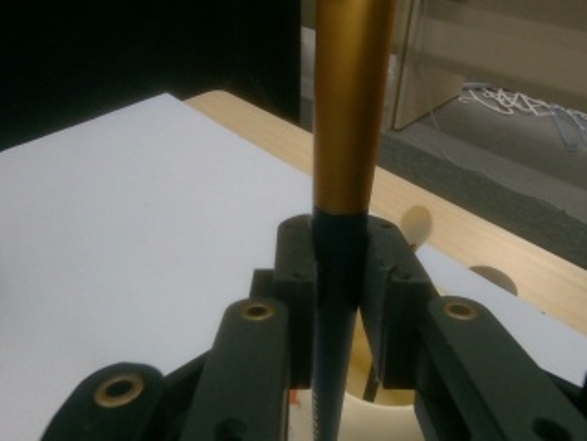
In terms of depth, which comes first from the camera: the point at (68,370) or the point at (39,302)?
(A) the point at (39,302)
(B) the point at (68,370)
B
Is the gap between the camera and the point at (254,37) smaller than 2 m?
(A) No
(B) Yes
B
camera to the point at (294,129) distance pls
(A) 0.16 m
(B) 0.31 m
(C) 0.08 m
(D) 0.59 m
D
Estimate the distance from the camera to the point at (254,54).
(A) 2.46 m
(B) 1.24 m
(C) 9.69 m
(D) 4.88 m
B
